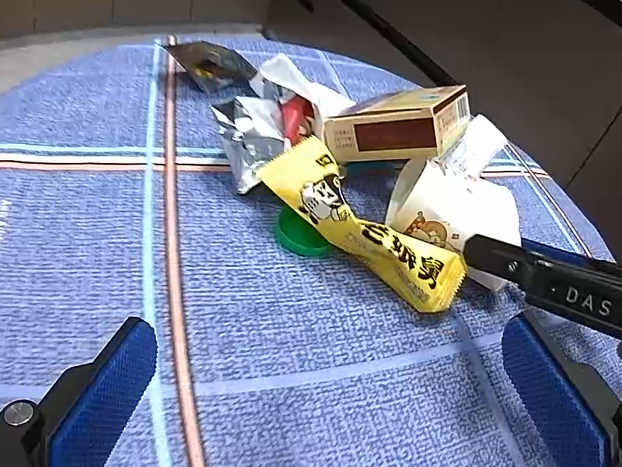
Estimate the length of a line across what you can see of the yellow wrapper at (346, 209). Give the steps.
True size ≈ 12.1 cm
Edge pixels: (281, 155), (453, 297)
Apparent size = √((453 − 281)² + (297 − 155)²) = 223 px
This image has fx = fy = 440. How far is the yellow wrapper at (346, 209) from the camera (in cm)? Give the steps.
Depth = focal length × true size / apparent size = 440 × 12.1 / 223 = 23.9 cm
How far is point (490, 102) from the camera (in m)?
0.814
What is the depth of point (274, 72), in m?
0.259
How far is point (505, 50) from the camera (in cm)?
75.8
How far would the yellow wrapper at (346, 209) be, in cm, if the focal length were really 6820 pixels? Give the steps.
Depth = focal length × true size / apparent size = 6820 × 12.1 / 223 = 370.1 cm
